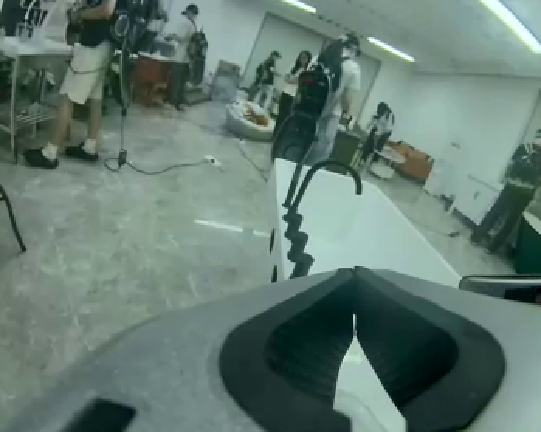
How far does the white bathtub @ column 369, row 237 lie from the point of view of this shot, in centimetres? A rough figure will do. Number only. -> 137
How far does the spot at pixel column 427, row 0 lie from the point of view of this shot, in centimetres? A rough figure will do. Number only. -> 172
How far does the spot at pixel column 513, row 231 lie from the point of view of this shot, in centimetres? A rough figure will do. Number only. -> 220
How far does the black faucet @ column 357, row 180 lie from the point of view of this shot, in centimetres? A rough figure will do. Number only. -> 74
